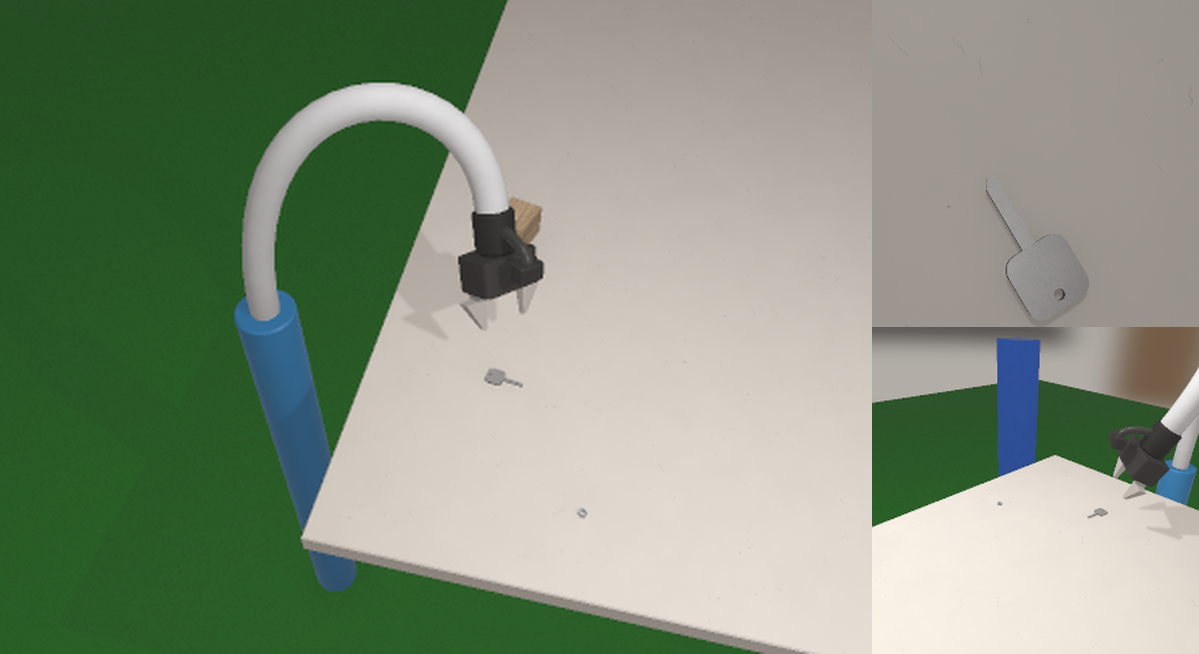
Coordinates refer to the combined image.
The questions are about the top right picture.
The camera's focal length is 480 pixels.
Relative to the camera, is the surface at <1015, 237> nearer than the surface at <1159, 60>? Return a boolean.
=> True
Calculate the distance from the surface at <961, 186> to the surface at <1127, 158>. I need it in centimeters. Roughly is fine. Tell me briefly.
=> 6 cm
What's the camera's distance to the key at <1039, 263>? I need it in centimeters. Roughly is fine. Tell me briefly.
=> Somewhere near 17 cm.
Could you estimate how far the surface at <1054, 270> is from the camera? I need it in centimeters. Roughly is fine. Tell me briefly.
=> 17 cm, roughly.
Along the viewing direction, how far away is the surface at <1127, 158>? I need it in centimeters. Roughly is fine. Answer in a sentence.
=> It's roughly 18 cm from the lens.
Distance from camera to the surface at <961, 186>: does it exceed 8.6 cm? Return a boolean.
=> True
